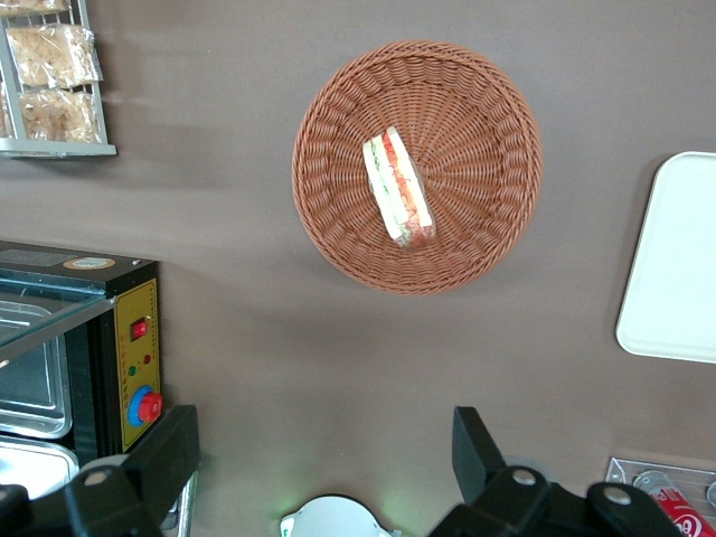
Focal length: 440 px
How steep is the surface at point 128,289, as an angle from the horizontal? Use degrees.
87

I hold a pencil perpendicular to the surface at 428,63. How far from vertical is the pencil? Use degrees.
62

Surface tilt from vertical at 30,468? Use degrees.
89

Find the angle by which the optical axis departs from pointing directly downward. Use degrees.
16

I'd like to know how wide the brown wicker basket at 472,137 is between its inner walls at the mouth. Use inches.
10.8

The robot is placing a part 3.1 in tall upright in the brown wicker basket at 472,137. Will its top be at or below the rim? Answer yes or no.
no

